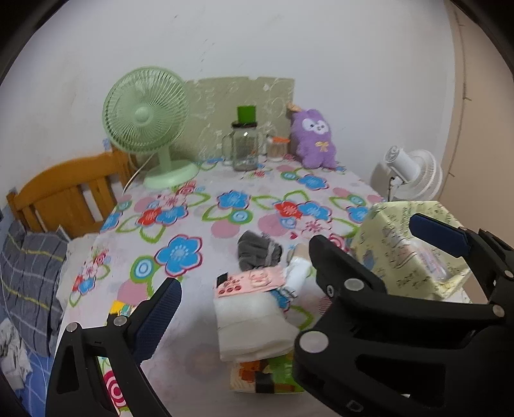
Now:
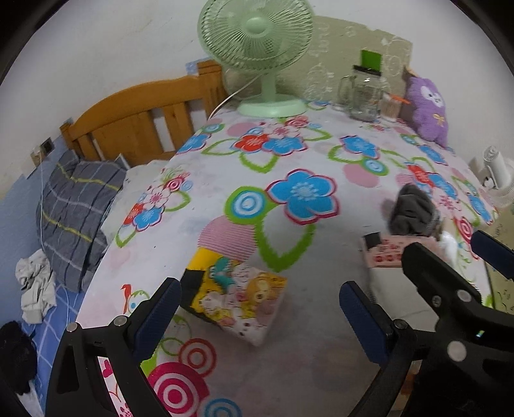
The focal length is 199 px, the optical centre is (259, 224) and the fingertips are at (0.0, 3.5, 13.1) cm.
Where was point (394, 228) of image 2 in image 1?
[241, 267]
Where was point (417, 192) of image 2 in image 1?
[249, 237]
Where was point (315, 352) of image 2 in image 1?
[186, 355]
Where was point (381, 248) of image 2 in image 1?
[225, 283]
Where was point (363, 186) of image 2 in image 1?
[224, 238]
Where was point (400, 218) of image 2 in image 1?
[240, 259]
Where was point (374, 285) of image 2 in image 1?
[216, 309]
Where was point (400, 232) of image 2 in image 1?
[246, 269]
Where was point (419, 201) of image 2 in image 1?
[251, 244]
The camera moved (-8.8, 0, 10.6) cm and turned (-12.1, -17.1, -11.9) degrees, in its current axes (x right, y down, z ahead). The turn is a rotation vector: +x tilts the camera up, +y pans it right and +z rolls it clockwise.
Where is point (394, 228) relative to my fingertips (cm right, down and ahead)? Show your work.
Same point in image 1: (241, 267)
Lens distortion: too large to triangulate
Estimated depth ≈ 17.1 cm
Right of the camera ≈ 14.0 cm
Down from the camera ≈ 0.5 cm
Offset = (right, down, depth) - fingertips = (14.0, 0.5, 17.1) - (0.0, 3.5, 13.1) = (14.0, -3.0, 4.0) cm
Between the fingers? no
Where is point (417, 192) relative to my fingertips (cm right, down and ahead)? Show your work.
Same point in image 1: (249, 237)
Lens distortion: too large to triangulate
Estimated depth ≈ 15.0 cm
Right of the camera ≈ 15.9 cm
Down from the camera ≈ -3.2 cm
Offset = (right, down, depth) - fingertips = (15.9, -3.2, 15.0) - (0.0, 3.5, 13.1) = (15.9, -6.7, 1.9) cm
Between the fingers? no
